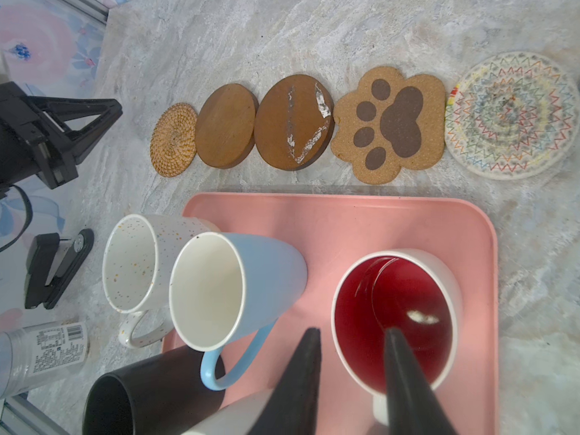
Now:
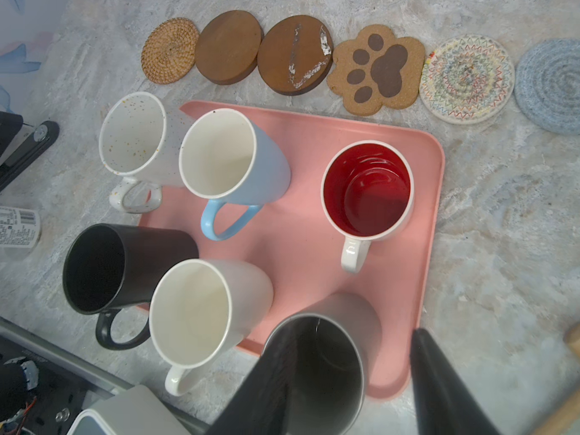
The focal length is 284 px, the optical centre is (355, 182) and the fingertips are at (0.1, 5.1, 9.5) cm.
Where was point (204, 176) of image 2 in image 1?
[200, 313]
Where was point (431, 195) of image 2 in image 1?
[485, 284]
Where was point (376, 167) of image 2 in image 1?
[403, 261]
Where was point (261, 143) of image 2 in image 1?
[259, 253]
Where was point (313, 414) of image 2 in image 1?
out of view
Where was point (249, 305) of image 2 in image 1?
out of view
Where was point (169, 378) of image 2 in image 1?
out of view
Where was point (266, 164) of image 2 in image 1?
[270, 274]
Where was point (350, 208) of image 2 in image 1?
[379, 317]
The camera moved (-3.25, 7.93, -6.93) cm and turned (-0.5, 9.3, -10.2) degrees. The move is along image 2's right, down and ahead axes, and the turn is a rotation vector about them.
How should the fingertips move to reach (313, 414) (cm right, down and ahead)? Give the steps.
Match in image 1: out of view, so can't triangulate
Depth ≈ 22.6 cm
Right of the camera ≈ -3.4 cm
Down from the camera ≈ 17.2 cm
From the fingertips = (right, down, depth) − fingertips = (-3.4, 17.2, 22.6) − (0.1, 5.1, 9.5) = (-3.5, 12.1, 13.1) cm
Between the fingers? no
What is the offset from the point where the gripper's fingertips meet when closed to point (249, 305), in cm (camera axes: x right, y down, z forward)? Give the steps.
Match in image 1: out of view, so can't triangulate
Depth ≈ 27.0 cm
Right of the camera ≈ -10.1 cm
Down from the camera ≈ 10.9 cm
From the fingertips = (right, down, depth) − fingertips = (-10.1, 10.9, 27.0) − (0.1, 5.1, 9.5) = (-10.2, 5.8, 17.5) cm
Between the fingers? no
